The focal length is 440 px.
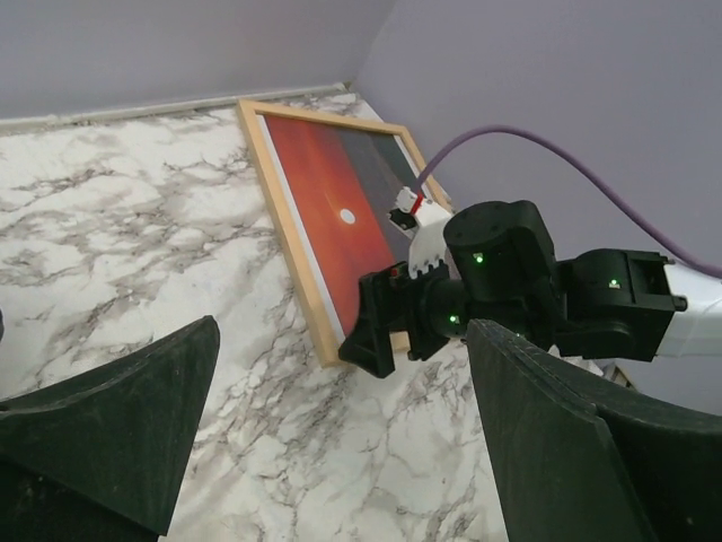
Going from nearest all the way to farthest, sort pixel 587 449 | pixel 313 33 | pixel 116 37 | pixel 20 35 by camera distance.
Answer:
pixel 587 449 → pixel 20 35 → pixel 116 37 → pixel 313 33

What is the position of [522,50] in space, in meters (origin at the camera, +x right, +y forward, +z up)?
(0.252, 0.695, 0.358)

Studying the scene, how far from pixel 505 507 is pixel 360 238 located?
1.801 feet

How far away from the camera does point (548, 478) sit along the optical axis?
89mm

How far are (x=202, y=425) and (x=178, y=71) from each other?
1.560 feet

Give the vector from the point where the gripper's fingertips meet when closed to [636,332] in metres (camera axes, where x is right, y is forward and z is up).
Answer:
(0.204, 0.168, -0.022)

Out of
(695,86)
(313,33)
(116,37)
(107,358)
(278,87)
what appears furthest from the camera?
(278,87)

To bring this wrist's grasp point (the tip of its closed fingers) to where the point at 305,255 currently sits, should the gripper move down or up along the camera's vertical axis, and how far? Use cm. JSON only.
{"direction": "up", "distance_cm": 4.5}

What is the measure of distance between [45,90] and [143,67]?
11.7cm

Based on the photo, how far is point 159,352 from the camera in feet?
0.357

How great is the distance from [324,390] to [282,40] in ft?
1.770

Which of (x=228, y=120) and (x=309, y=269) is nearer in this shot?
(x=309, y=269)

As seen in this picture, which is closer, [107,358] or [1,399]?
[1,399]

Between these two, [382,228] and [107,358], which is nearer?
[107,358]

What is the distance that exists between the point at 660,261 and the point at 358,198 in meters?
0.447

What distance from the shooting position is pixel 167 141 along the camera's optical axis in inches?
23.13

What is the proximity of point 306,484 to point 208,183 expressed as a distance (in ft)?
1.274

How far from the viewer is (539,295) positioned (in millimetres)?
338

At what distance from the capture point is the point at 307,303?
1.750 feet

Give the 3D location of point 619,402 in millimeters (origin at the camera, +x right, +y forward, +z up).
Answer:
(46, 79, -23)

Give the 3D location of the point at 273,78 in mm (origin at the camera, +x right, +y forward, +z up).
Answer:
(-154, 748, 337)

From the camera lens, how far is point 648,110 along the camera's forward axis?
0.624m

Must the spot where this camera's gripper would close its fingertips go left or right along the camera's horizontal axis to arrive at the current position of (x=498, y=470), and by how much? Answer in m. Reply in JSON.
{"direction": "right", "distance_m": 0.043}

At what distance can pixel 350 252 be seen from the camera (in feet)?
2.044

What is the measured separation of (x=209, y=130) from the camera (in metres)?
0.635

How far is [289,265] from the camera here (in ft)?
1.851

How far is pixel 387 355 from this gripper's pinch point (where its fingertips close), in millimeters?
283
